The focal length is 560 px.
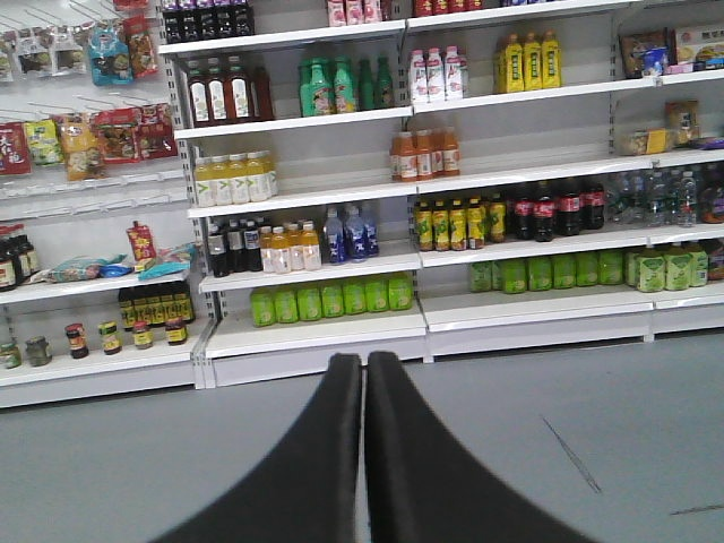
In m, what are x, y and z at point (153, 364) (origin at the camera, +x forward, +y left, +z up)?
(2.148, 0.790, -0.418)

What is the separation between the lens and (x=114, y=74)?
2220 mm

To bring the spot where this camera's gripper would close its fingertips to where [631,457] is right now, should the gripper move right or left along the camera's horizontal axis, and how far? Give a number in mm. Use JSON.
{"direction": "right", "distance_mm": 740}

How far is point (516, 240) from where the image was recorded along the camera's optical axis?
2.28m

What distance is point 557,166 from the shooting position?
2213mm

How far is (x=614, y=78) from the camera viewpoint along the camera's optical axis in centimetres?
228.8

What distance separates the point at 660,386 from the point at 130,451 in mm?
1749

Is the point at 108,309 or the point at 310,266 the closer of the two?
the point at 310,266

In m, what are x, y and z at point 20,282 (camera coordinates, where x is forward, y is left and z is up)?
(2.221, 1.335, -0.104)

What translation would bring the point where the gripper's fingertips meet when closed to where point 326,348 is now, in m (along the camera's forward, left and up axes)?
(2.050, 0.132, -0.334)

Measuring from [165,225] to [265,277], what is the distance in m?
0.57

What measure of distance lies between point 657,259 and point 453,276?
80.8 centimetres

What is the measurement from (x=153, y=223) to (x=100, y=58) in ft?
2.23

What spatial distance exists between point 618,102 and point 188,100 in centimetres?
175.9

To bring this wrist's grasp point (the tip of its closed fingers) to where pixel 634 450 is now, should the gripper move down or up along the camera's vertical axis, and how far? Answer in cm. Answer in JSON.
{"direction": "down", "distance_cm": 51.2}

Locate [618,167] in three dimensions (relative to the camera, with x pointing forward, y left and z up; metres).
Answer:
(2.104, -0.964, 0.329)

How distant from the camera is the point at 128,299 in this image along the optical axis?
2.36 metres

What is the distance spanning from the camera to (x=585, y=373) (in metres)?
2.00

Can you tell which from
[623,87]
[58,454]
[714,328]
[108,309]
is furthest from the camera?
[108,309]

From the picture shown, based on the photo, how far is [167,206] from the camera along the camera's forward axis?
2397 mm

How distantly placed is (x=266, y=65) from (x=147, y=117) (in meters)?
0.52

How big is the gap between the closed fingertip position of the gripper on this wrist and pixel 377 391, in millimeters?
23

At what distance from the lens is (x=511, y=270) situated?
92.72 inches

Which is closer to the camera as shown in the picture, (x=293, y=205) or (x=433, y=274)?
(x=293, y=205)

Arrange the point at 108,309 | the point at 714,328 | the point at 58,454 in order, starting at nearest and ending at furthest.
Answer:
the point at 58,454, the point at 714,328, the point at 108,309

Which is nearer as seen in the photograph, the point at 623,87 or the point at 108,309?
the point at 623,87

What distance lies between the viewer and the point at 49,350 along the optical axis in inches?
89.38
